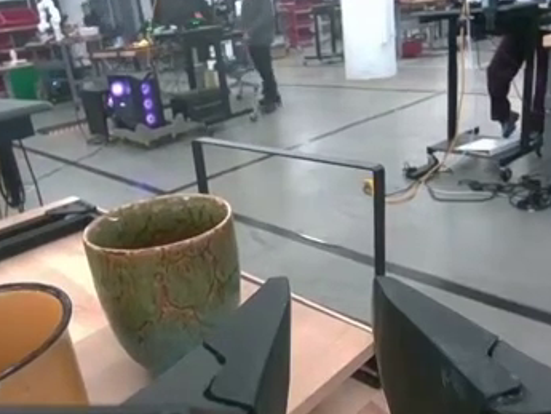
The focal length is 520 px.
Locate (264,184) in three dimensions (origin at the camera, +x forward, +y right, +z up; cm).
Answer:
(350.6, -7.4, 15.0)

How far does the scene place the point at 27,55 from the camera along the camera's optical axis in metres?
5.346

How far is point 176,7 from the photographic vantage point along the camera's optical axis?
4815 mm

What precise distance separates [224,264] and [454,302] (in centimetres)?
183.2

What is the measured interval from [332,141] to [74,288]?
11.754 ft

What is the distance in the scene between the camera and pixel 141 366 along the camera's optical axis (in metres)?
0.391

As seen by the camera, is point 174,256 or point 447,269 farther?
point 447,269

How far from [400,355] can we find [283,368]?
2.0 cm

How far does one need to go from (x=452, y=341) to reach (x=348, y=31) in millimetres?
5656

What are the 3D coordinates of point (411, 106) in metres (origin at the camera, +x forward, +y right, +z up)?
(4.778, 1.254, 0.928)

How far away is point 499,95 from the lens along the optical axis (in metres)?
3.207

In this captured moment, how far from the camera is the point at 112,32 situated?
5.197 metres

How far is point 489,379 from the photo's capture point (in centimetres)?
6.3

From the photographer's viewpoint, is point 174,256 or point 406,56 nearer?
point 174,256

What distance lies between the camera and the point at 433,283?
83.94 inches

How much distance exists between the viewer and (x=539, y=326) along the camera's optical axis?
180.5 centimetres

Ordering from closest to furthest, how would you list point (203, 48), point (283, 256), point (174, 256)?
1. point (174, 256)
2. point (283, 256)
3. point (203, 48)

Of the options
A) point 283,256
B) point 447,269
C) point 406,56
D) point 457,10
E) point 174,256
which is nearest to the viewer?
point 174,256

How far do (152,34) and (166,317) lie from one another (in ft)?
16.050

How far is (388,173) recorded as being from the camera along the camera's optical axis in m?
3.381

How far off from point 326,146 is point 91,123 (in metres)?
2.412

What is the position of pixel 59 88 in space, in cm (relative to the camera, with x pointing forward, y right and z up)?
(547.9, -227.2, 124.6)

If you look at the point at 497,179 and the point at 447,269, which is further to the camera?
the point at 497,179
